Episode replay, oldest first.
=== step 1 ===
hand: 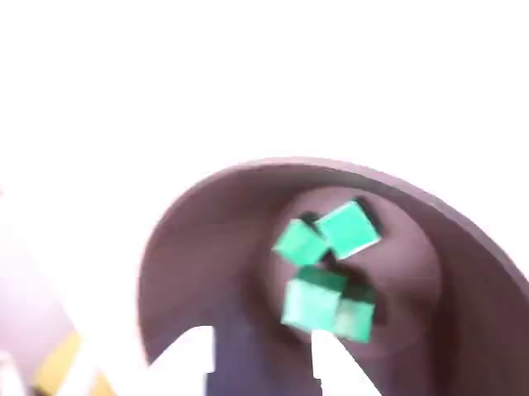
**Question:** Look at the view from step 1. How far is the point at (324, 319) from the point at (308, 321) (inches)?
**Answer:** 0.3 inches

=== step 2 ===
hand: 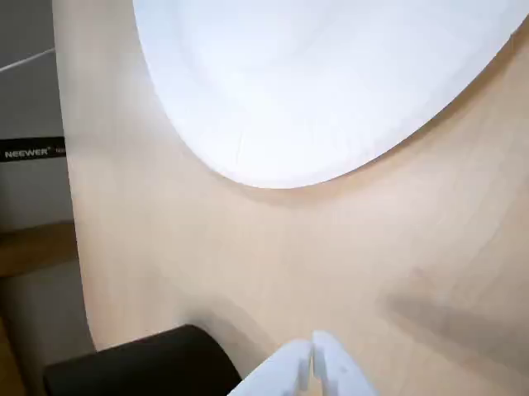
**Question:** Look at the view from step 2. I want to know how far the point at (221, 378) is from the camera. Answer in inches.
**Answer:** 7.4 inches

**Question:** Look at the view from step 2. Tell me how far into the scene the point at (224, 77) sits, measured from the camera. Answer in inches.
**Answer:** 5.6 inches

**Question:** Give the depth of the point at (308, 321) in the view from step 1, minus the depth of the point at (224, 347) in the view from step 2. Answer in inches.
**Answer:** -1.8 inches

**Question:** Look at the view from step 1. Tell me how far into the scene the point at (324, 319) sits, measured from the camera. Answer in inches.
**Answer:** 5.7 inches

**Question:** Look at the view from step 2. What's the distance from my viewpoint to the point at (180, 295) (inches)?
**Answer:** 9.0 inches

